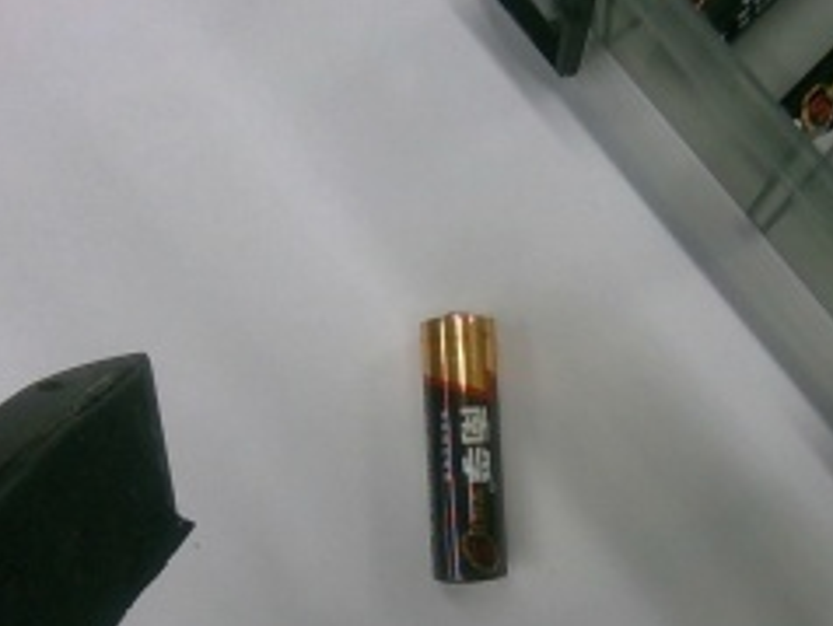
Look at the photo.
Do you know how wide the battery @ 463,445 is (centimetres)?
1.3 centimetres

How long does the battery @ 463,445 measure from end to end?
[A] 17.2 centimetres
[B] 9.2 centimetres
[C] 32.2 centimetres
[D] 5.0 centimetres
D

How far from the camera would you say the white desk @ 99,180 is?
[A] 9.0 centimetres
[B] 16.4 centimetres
B

